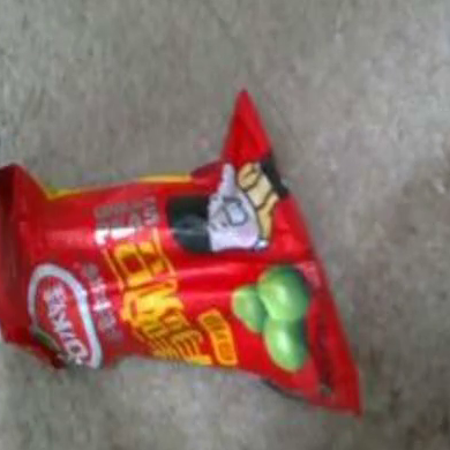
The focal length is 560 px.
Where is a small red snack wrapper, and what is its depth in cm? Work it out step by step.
Pixel: (172, 276)
Edges: (13, 343), (314, 248)
Size in pixels = √((314 − 13)² + (343 − 248)²) = 316 px
Actual size ≈ 7.3 cm
Distance from the camera = focal length × actual size ÷ size in pixels = 560 × 7.3 ÷ 316 = 12.9 cm
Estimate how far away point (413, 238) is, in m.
0.132
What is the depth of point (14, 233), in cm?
12.8
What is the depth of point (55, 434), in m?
0.137
